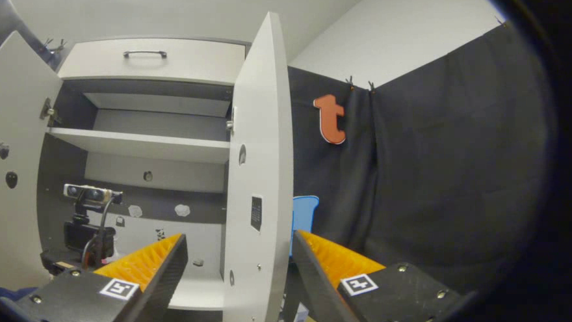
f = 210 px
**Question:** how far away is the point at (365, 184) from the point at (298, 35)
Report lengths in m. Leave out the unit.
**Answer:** 1.687

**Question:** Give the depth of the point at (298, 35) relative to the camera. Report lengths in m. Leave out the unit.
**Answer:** 1.713

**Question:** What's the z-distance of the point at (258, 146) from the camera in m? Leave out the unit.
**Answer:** 0.238

